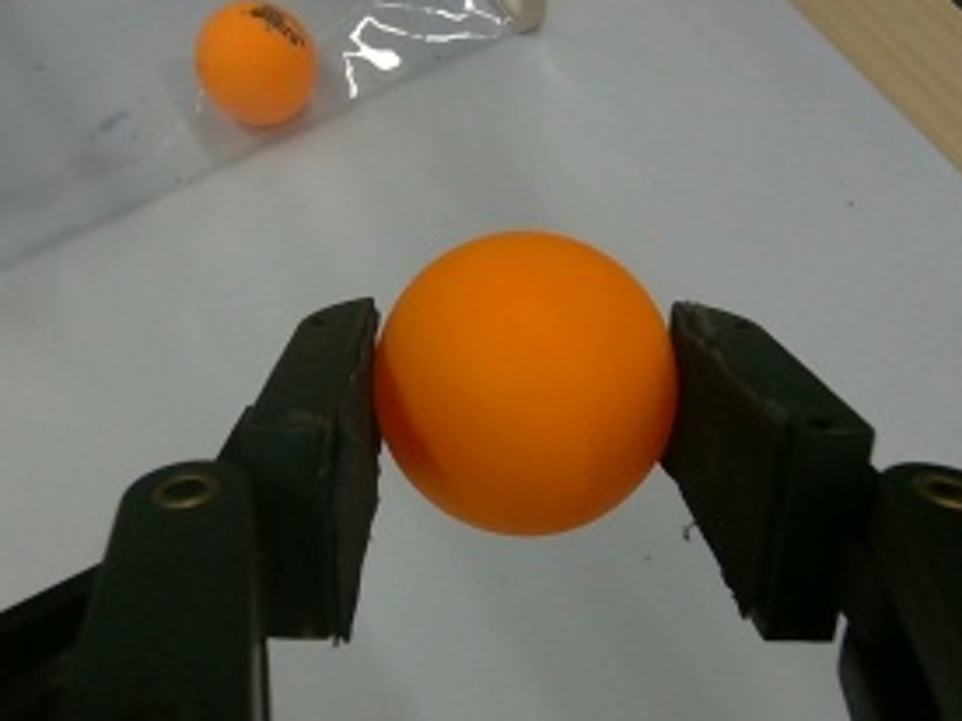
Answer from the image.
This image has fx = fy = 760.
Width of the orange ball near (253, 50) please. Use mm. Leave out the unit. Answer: 38
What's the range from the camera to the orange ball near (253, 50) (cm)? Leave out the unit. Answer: 24.0
